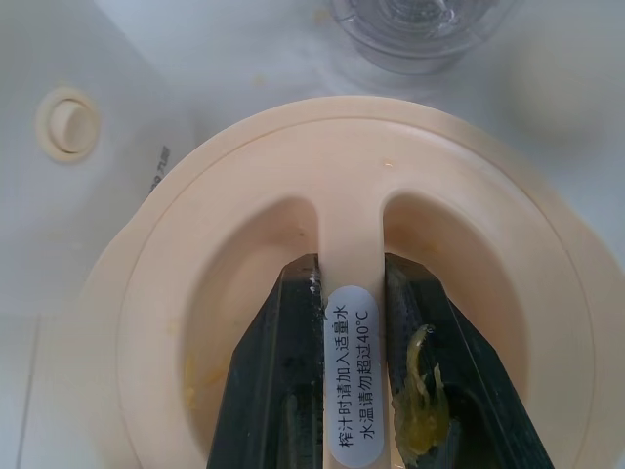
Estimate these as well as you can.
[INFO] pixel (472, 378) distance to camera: 60 mm
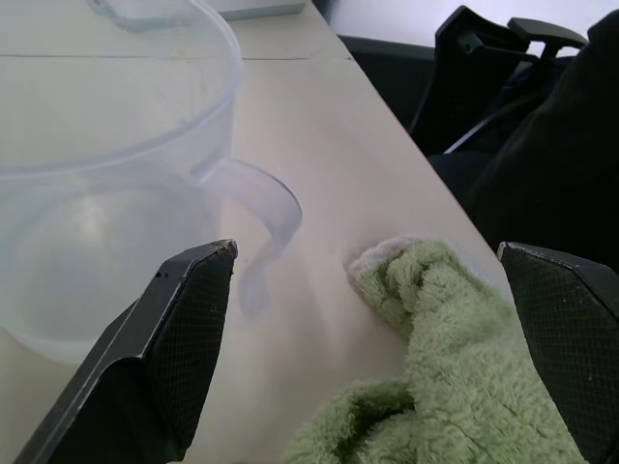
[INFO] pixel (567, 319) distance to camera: 73 mm
